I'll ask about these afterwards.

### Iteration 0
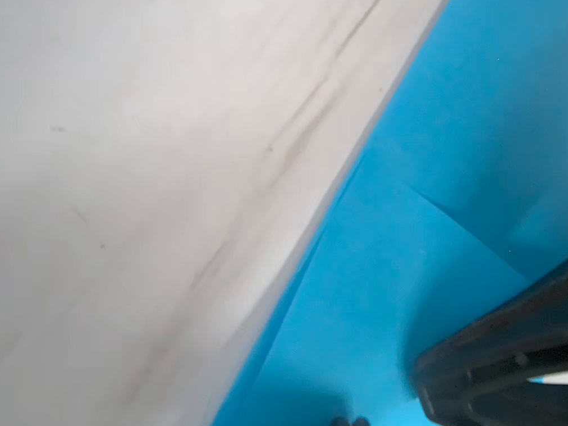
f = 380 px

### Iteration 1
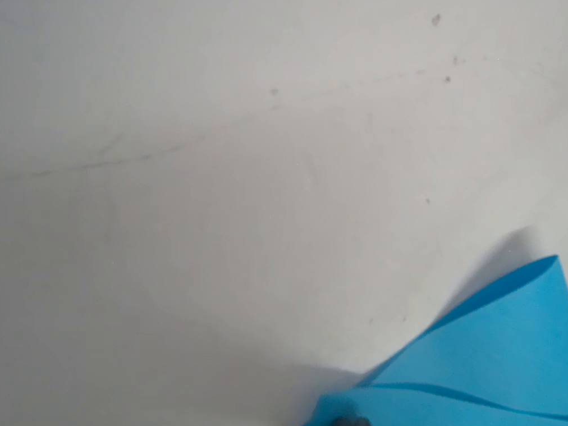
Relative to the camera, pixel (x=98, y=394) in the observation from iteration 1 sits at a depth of 8.5 centimeters.

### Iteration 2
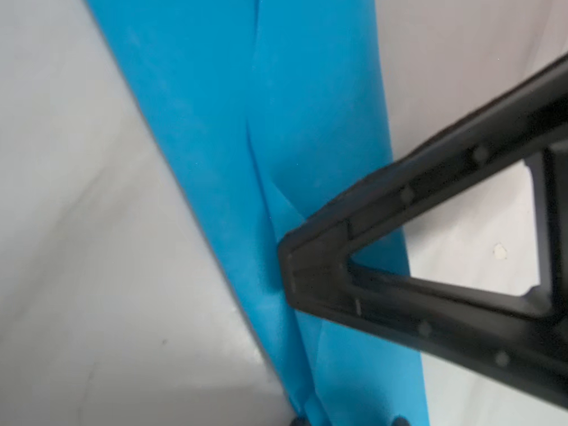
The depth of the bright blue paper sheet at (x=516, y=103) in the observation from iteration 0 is 10.1 centimeters.
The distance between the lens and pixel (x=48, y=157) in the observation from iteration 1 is 8.2 centimeters.
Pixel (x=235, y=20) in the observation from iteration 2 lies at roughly 9.0 centimeters from the camera.
